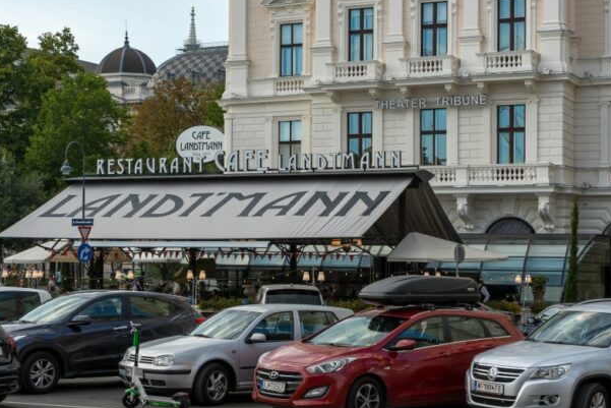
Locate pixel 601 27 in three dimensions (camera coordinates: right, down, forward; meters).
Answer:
(11.66, -6.93, 49.00)

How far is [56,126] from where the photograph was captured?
69.2m

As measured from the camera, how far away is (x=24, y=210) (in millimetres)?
65312

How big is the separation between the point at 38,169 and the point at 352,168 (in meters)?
36.8

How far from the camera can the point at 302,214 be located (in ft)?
111

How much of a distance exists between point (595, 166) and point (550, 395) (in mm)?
34946

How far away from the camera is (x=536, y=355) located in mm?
15823

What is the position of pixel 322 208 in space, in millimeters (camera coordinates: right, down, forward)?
(474, 112, 33840)

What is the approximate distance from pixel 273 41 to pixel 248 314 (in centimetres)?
3394

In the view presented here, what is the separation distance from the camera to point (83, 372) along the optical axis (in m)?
21.1

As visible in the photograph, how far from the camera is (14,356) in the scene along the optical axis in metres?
17.8

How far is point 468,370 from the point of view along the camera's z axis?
16.6 meters

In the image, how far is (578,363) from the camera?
15498 mm

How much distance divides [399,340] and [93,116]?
180ft

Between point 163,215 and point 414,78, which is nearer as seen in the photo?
point 163,215

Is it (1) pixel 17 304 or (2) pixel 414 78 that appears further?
(2) pixel 414 78

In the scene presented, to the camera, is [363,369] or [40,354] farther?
[40,354]

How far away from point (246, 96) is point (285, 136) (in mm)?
2430

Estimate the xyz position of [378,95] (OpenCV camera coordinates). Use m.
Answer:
(2.97, -4.42, 50.17)

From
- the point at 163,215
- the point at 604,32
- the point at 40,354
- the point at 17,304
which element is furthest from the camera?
the point at 604,32

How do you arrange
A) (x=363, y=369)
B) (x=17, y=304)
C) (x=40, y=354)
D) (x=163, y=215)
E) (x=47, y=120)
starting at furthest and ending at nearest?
1. (x=47, y=120)
2. (x=163, y=215)
3. (x=17, y=304)
4. (x=40, y=354)
5. (x=363, y=369)

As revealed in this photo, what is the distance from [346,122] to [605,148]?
1044 centimetres

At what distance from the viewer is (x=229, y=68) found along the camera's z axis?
53.8 m
